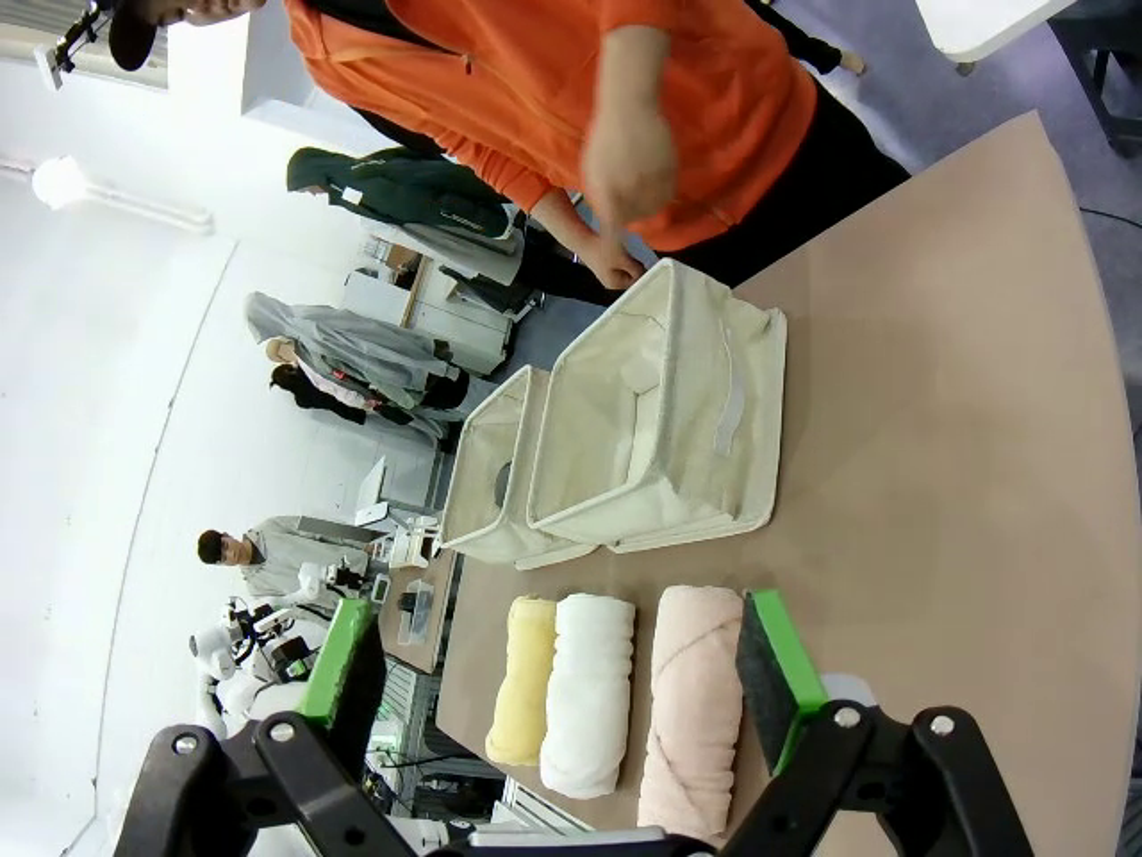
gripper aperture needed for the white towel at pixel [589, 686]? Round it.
Approximately 8 cm.
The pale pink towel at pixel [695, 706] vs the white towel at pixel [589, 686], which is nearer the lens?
The pale pink towel.
